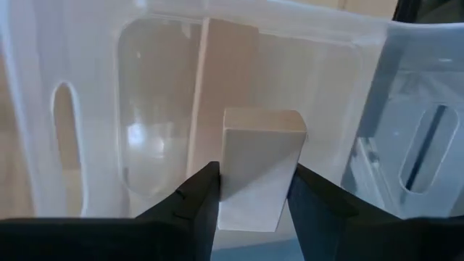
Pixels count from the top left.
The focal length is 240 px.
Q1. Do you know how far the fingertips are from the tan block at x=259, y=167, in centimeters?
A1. It measures 1.9 centimeters.

